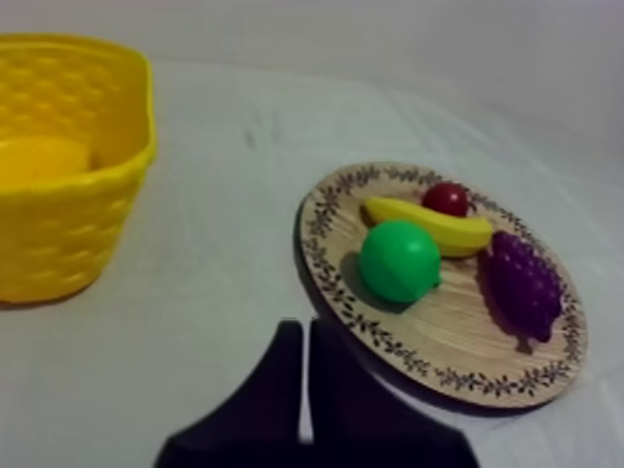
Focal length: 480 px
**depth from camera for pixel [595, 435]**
Roughly 353 millimeters from the viewpoint.

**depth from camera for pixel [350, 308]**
Roughly 374 millimeters from the viewpoint.

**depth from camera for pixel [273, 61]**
Roughly 690 millimeters from the viewpoint.

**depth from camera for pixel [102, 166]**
Roughly 414 millimeters from the viewpoint.

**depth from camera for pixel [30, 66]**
Roughly 372 millimeters from the viewpoint.

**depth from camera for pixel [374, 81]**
Roughly 772 millimeters from the viewpoint.

